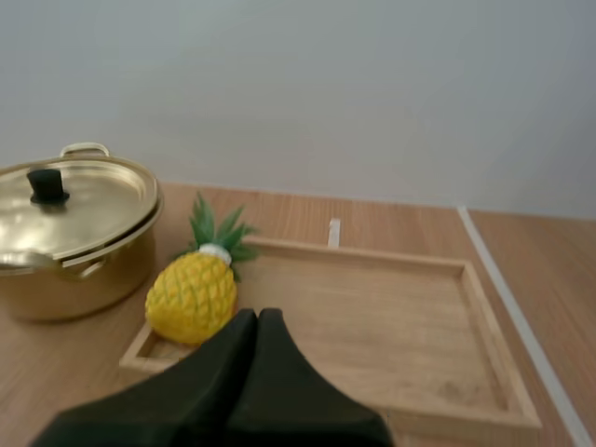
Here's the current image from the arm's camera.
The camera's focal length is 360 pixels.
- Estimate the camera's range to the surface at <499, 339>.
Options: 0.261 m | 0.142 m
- 0.261 m
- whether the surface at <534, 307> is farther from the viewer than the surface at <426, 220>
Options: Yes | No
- No
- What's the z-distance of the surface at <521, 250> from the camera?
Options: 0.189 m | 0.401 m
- 0.401 m
